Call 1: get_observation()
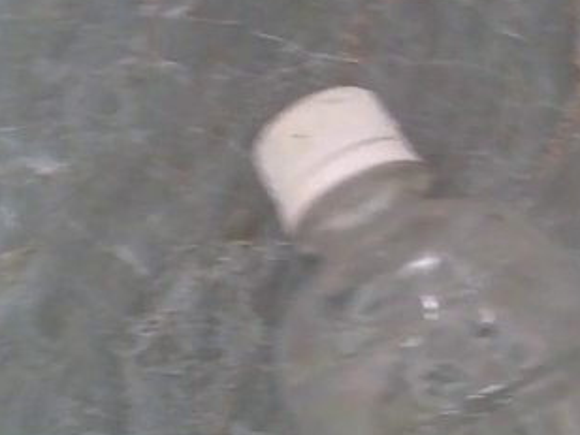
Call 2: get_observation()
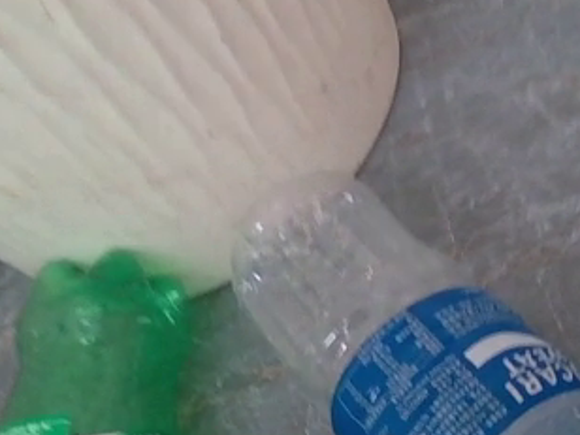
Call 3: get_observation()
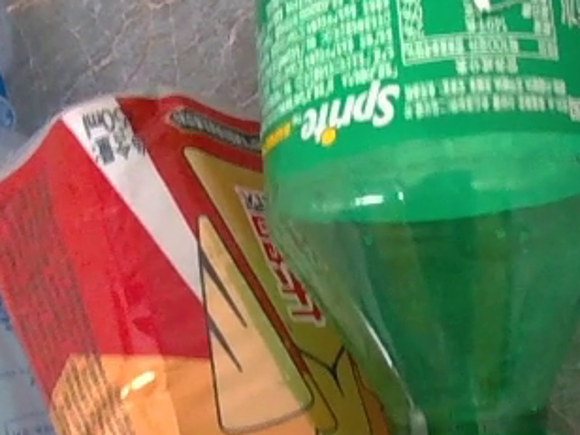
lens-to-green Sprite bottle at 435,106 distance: 97 millimeters
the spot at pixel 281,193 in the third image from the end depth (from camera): 151 millimeters
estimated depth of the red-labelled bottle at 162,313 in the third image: 128 millimeters
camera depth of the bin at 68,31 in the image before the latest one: 217 millimeters
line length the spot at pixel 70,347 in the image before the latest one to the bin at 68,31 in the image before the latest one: 108 millimeters
